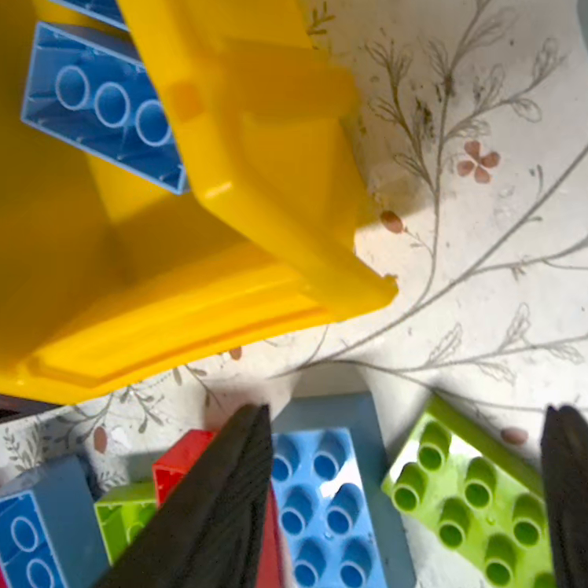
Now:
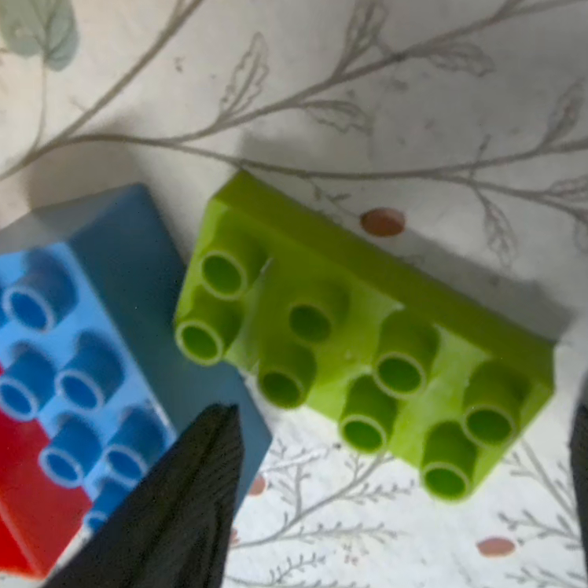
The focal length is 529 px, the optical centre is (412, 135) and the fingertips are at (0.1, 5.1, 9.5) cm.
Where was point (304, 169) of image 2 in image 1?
[472, 398]
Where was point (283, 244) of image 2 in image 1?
[459, 443]
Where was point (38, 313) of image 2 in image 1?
[331, 469]
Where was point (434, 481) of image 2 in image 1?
out of view
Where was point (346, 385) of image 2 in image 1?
[485, 539]
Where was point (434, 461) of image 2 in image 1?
out of view
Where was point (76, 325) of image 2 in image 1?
[342, 480]
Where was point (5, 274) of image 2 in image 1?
[302, 442]
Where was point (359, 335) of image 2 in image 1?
[500, 505]
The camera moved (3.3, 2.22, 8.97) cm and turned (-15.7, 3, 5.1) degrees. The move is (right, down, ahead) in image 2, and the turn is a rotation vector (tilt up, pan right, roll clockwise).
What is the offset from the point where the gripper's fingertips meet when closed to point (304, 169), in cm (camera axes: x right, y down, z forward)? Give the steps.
Match in image 1: (472, 398)
Lens distortion: small
Without the rotation = (472, 398) rotated by (15.7, -3, -5.1) degrees = (455, 230)
Shift in x = 455 - 304 = 151 px
Pixels from centre = 455 - 412 = 43 px
Depth = (focal length * move right - pixels from centre * move ahead) / shift = (529 * 3.3 - 43 * 8.97) / 151 = (1745.7 - 385.71) / 151 = 1359.99 / 151 = 9.0 cm
Right of the camera = (x - centre x) * depth / focal length = (304 - 412) * 9.0 / 529 = -1.8 cm
Down from the camera = (y - centre y) * depth / focal length = (169 - 135) * 9.0 / 529 = 0.6 cm
Offset = (right, down, depth) - fingertips = (-1.8, 0.6, 9.0) - (0.1, 5.1, 9.5) = (-1.9, -4.5, -0.5) cm
Would the fingertips close on that exact spot? no
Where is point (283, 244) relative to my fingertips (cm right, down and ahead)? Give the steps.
Match in image 1: (459, 443)
Lens distortion: small
Without the rotation = (459, 443) rotated by (15.7, -3, -5.1) degrees = (446, 268)
Shift in x = 446 - 283 = 163 px
Pixels from centre = 446 - 412 = 34 px
Depth = (focal length * move right - pixels from centre * move ahead) / shift = (529 * 3.3 - 34 * 8.97) / 163 = (1745.7 - 304.98) / 163 = 1440.72 / 163 = 8.8 cm
Right of the camera = (x - centre x) * depth / focal length = (283 - 412) * 8.8 / 529 = -2.1 cm
Down from the camera = (y - centre y) * depth / focal length = (244 - 135) * 8.8 / 529 = 1.8 cm
Offset = (right, down, depth) - fingertips = (-2.1, 1.8, 8.8) - (0.1, 5.1, 9.5) = (-2.2, -3.3, -0.7) cm
Would the fingertips close on that exact spot? no
